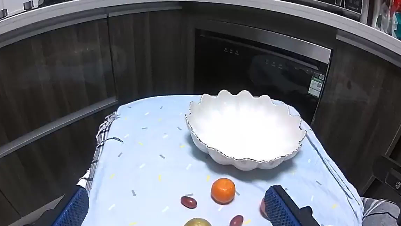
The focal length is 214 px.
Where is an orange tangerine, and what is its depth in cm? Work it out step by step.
Position in the image: (223, 191)
Endpoints: (223, 177), (223, 204)
Apparent span = 204 - 177 = 27 px
Physical span ≈ 4.7 cm
Distance = focal length × physical span / apparent span = 214 × 4.7 / 27 = 37.3 cm
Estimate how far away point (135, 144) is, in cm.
49.7
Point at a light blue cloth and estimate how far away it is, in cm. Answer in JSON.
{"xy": [151, 167], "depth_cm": 43.6}
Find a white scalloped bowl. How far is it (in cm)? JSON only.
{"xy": [245, 129], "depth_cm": 54.1}
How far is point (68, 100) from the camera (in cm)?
67.6
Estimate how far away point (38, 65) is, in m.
0.543
